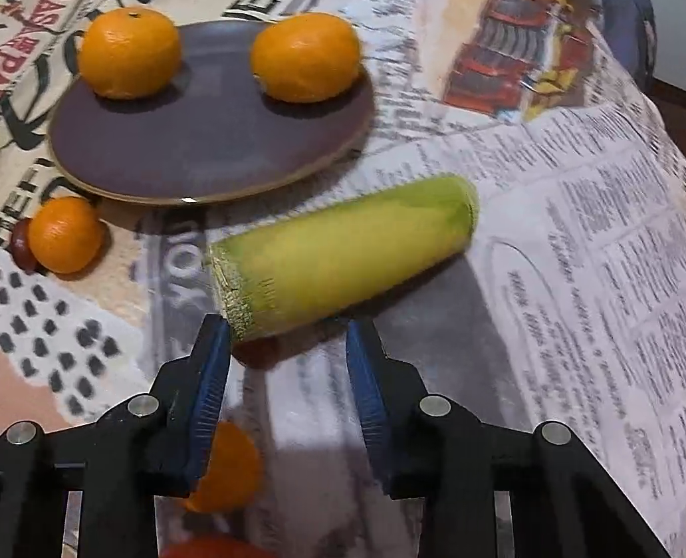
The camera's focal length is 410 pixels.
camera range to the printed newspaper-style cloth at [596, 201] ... 19 cm
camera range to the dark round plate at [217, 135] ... 21 cm
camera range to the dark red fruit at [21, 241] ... 16 cm
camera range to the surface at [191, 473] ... 7 cm
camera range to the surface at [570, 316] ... 17 cm
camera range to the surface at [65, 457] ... 6 cm
